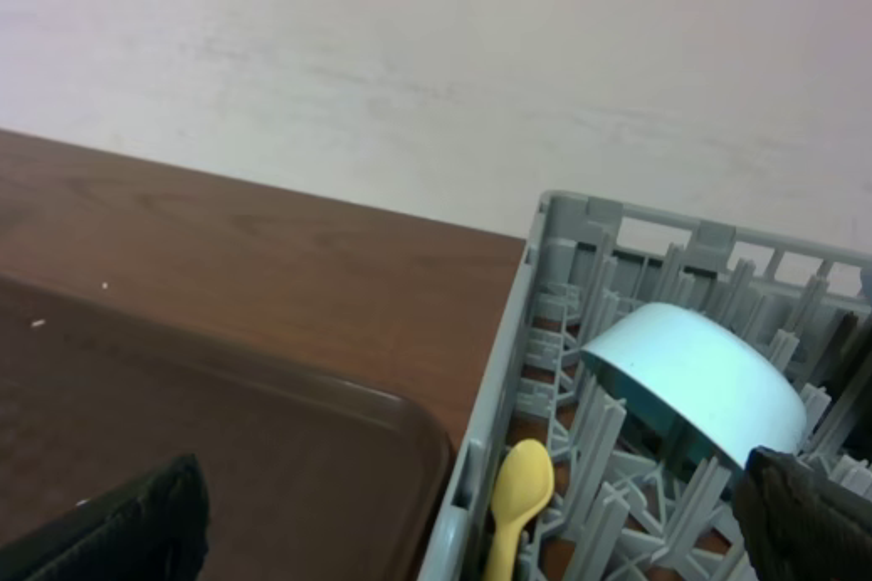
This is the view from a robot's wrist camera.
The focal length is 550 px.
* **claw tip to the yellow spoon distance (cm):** 20.0
